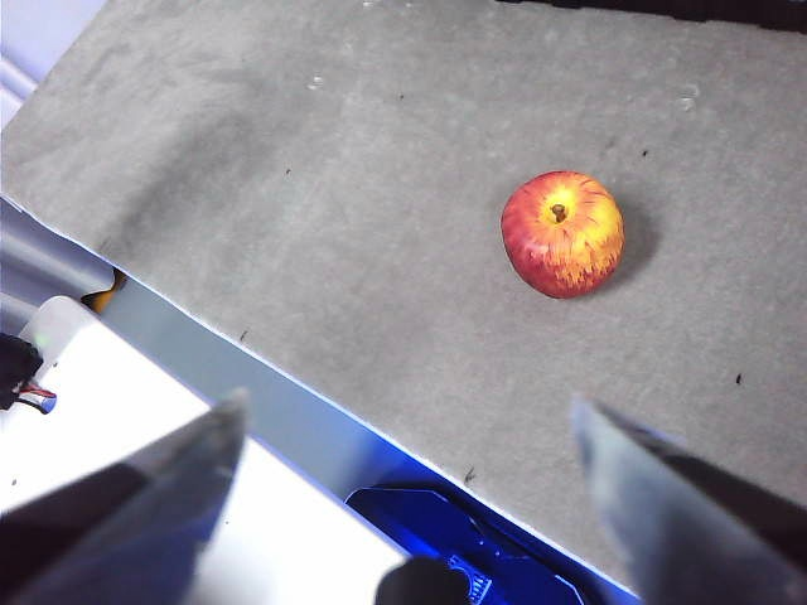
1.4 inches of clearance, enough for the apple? No
